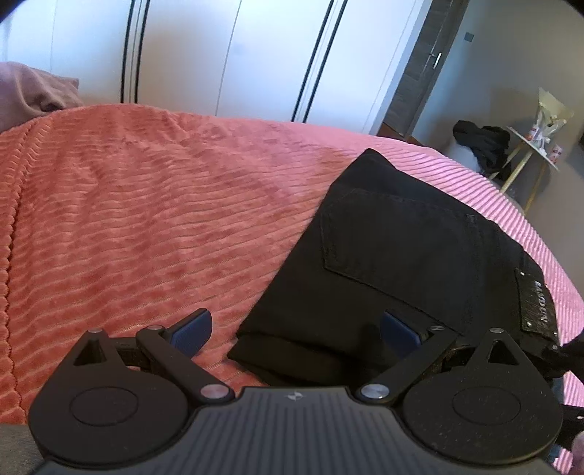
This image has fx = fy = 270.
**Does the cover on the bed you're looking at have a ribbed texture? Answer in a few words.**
Yes, it has wavy ribs.

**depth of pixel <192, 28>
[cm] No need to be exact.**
It's 74 centimetres away.

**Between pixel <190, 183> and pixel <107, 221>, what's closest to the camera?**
The nearer one is pixel <107, 221>.

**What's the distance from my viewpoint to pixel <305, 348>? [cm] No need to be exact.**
15 centimetres or so.

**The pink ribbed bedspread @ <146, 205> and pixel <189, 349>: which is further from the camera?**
The pink ribbed bedspread @ <146, 205> sits farther back.

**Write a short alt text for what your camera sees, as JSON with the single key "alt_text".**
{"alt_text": "A dark folded garment lying on a ribbed pink bedspread, with black gripper parts in the foreground"}

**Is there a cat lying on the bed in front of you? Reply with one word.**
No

